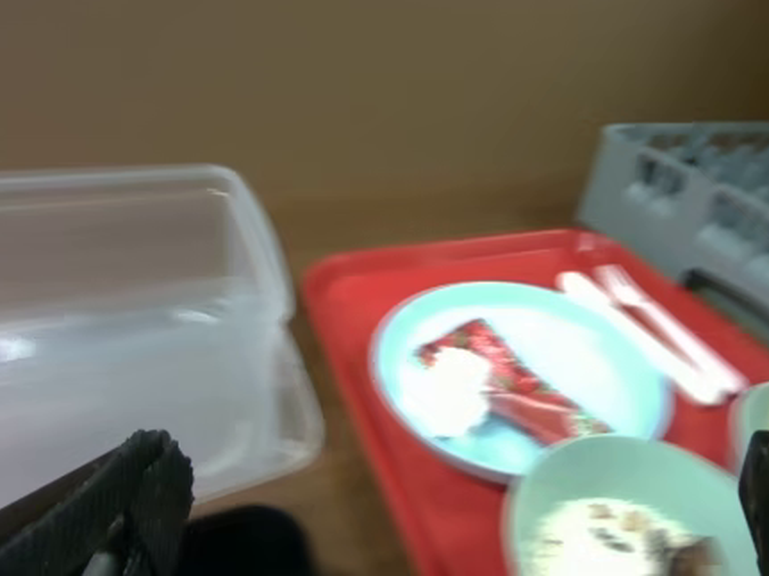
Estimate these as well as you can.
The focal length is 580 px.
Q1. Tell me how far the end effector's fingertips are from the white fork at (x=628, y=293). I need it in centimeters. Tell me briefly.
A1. 41.4 cm away.

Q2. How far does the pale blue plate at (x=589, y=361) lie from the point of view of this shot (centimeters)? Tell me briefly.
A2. The pale blue plate at (x=589, y=361) sits about 40.6 cm away.

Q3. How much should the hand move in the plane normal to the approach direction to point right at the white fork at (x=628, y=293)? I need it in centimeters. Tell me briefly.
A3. Go 13.7 cm right and 16.9 cm down.

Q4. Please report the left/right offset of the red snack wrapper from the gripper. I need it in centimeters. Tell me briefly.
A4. 3.8 cm right, approximately.

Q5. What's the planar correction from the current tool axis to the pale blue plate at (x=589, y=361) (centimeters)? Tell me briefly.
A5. The gripper should go 8.7 cm right and 17.2 cm down.

